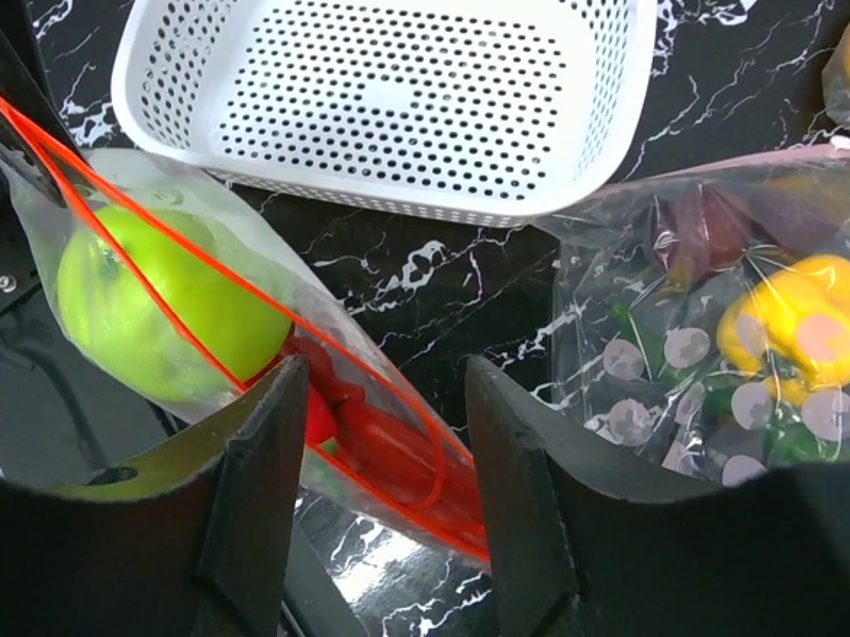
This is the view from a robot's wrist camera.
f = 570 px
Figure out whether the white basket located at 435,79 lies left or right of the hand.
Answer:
Right.
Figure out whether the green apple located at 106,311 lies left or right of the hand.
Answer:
Left.
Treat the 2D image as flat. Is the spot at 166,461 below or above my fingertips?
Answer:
Below.
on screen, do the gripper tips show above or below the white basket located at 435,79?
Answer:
Below.
